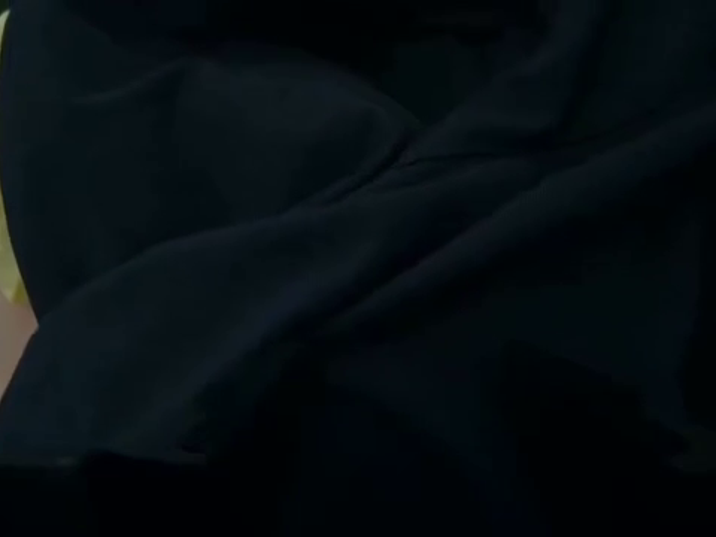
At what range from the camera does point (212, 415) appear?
0.223ft

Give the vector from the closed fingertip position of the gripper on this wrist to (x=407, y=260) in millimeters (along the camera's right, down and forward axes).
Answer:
(2, -21, 0)

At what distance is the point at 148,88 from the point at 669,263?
145 mm

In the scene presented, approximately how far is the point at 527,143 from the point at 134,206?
0.110m

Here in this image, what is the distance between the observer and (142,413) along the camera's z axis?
0.111 m

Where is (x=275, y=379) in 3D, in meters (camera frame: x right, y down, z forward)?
(-0.014, 0.019, 0.083)

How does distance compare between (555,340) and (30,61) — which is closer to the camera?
(555,340)

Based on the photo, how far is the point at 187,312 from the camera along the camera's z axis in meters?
0.115

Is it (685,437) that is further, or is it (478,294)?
(478,294)

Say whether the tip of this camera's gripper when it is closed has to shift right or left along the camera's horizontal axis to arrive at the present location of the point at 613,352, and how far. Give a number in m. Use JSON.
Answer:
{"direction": "right", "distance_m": 0.047}

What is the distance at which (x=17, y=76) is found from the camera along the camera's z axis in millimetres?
140

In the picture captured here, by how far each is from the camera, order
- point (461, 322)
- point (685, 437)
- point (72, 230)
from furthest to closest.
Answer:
point (72, 230)
point (461, 322)
point (685, 437)

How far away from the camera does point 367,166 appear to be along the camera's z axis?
0.427ft

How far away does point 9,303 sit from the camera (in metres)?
0.272

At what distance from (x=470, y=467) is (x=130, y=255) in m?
0.100

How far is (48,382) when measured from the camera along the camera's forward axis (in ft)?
0.413

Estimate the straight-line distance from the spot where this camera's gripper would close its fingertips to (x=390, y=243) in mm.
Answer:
25

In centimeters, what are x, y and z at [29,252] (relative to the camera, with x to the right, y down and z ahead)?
(-9.6, -0.5, 13.9)

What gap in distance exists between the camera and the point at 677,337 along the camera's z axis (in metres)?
0.107

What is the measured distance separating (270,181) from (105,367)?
0.064m

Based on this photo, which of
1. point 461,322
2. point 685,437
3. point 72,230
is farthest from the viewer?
point 72,230

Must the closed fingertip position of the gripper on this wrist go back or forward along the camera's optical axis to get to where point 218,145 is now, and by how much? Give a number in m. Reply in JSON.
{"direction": "forward", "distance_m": 0.028}

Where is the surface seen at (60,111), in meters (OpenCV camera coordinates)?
(-0.086, -0.045, 0.137)

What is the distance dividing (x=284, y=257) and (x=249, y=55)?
0.268ft

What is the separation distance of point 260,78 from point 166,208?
49 mm

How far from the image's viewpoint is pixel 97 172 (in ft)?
0.443

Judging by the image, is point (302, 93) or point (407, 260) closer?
point (407, 260)
